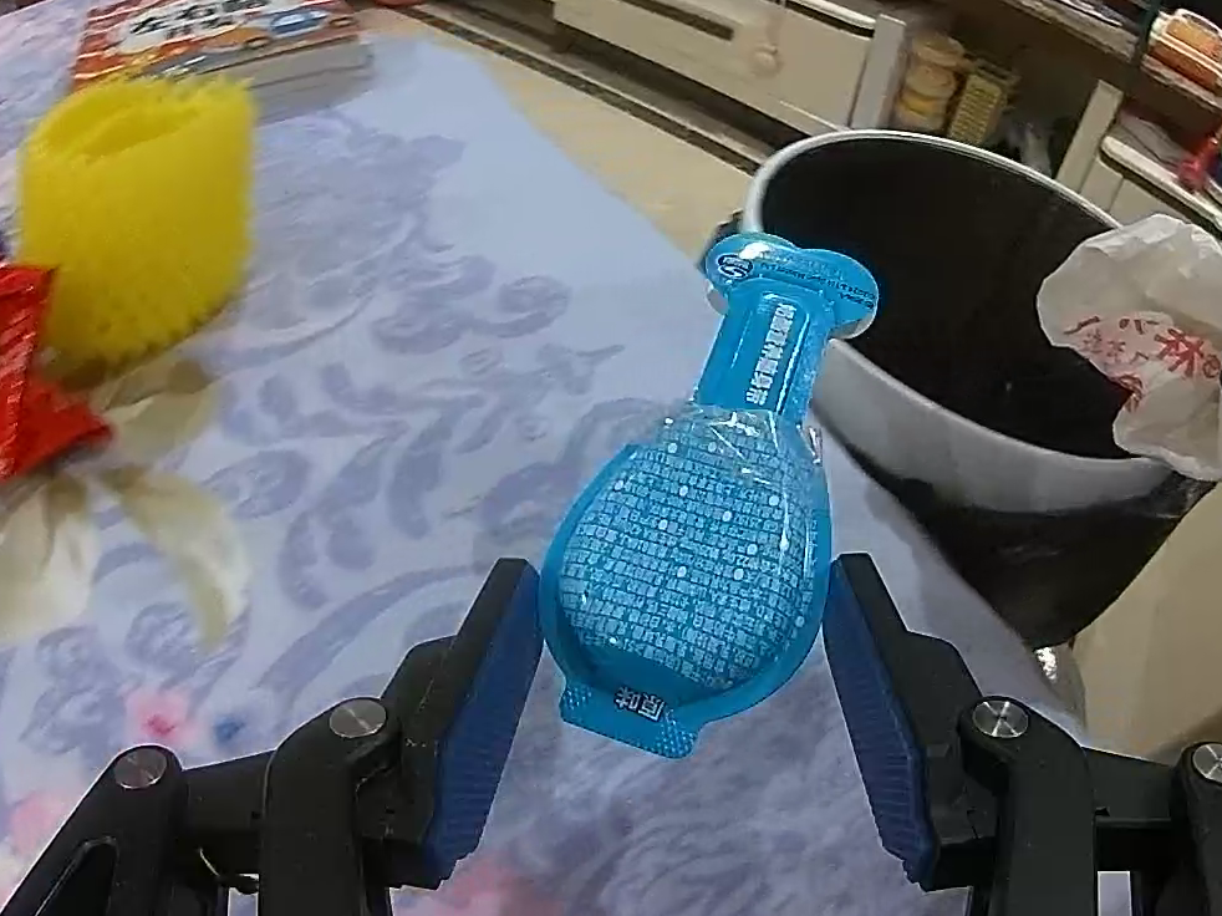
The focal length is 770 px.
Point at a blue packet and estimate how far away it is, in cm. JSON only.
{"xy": [688, 564], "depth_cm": 11.0}
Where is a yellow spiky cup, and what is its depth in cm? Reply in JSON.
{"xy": [136, 171], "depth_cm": 16.7}
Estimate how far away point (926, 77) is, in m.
1.149
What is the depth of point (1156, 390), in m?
0.150
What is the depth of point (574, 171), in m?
0.308
